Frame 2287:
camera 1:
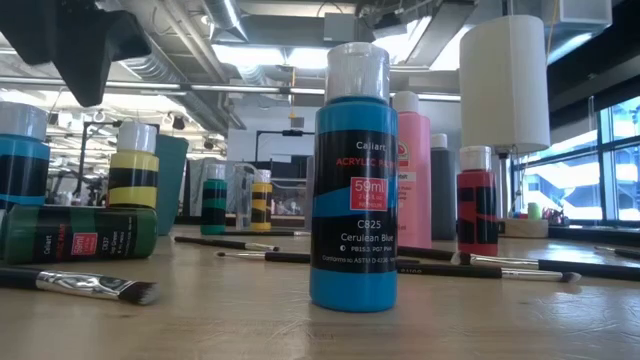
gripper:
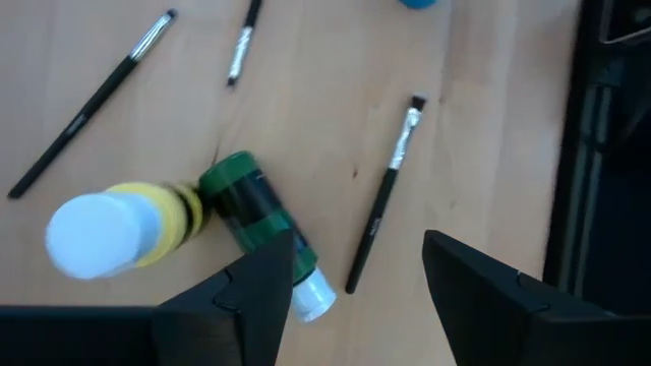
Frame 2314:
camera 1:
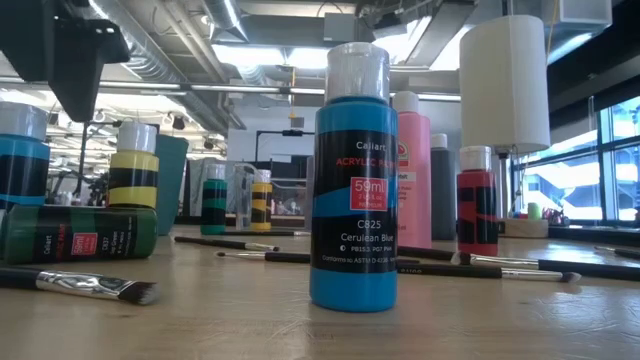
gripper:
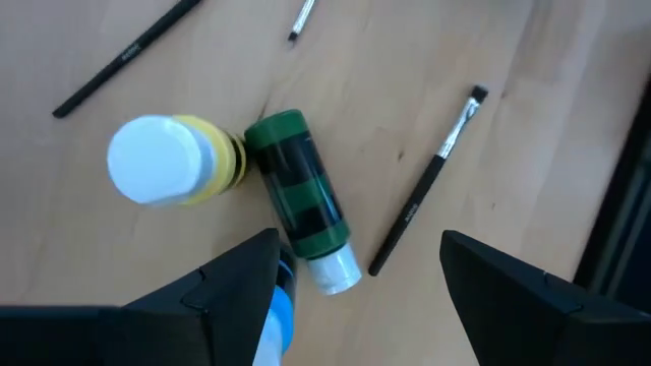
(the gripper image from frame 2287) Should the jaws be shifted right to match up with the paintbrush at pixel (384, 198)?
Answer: Yep
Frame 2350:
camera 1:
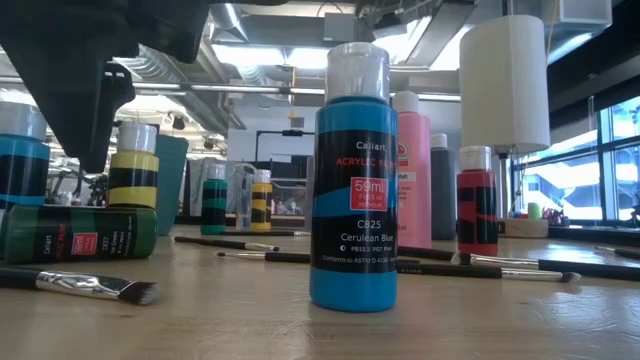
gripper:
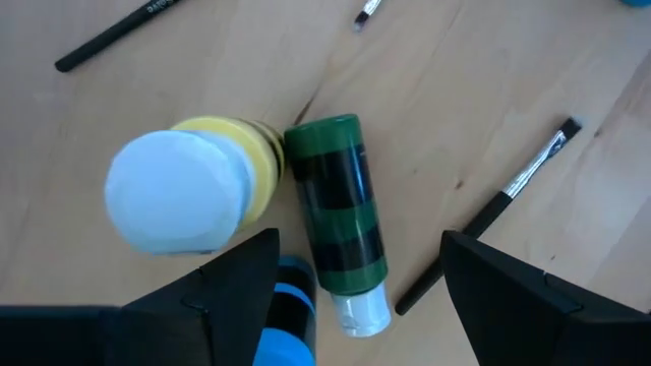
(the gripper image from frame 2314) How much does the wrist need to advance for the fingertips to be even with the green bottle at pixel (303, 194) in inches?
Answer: 2.4 inches
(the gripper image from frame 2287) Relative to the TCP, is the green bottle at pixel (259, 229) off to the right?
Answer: Nope
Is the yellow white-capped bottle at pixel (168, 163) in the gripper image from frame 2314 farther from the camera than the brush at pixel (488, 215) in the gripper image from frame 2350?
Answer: Nope
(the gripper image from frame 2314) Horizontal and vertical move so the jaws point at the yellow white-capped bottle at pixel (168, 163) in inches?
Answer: Left by 2.2 inches / up by 1.1 inches
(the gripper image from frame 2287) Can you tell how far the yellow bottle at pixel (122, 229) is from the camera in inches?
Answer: 4.0 inches
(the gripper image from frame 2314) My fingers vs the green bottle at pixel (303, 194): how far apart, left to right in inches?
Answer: Left by 0.9 inches
